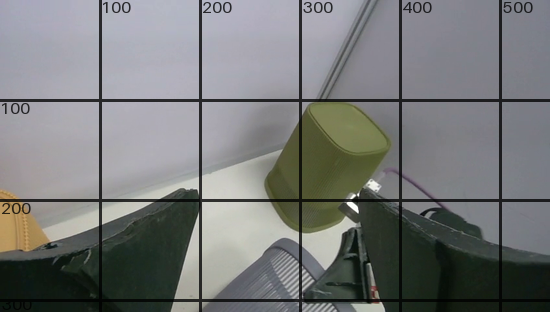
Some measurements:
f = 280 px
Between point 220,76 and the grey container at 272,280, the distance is forty-seven centimetres.
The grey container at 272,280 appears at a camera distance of forty-four centimetres.
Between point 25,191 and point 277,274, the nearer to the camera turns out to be point 277,274.
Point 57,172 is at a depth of fifty-seven centimetres.
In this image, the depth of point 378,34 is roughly eighty-three centimetres.
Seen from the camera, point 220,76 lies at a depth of sixty-seven centimetres.
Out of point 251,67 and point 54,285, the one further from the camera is point 251,67.
